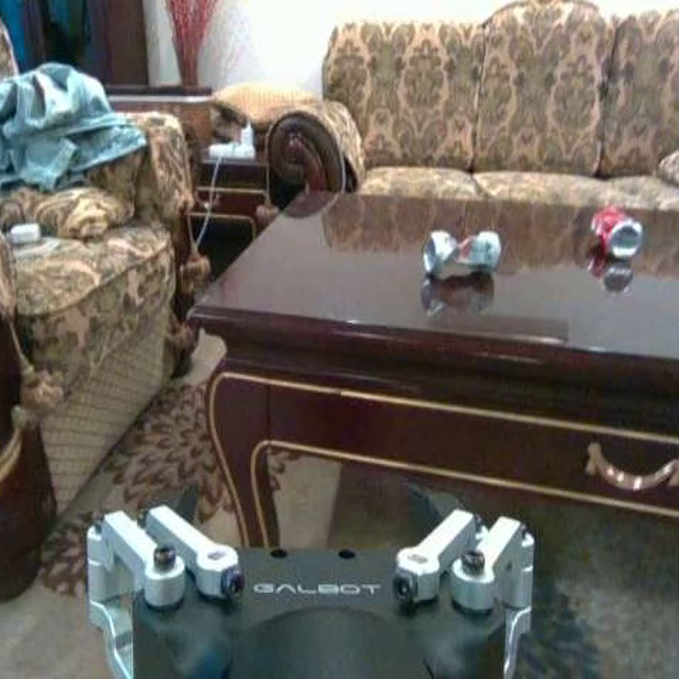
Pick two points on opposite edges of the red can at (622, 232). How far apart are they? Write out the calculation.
Physical size ≈ 9.7 cm
Opposite edges: (593, 232), (641, 232)
Size in pixels = 641 - 593 = 48 px
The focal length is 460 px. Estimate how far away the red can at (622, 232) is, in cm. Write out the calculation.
Distance = focal length * physical size / size in pixels = 460 * 9.7 / 48 = 93.0 cm
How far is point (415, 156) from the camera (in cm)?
220.9
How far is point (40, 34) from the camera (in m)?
2.487
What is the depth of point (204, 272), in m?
1.549
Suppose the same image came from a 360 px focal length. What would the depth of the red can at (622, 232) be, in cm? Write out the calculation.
Distance = focal length * physical size / size in pixels = 360 * 9.7 / 48 = 72.7 cm
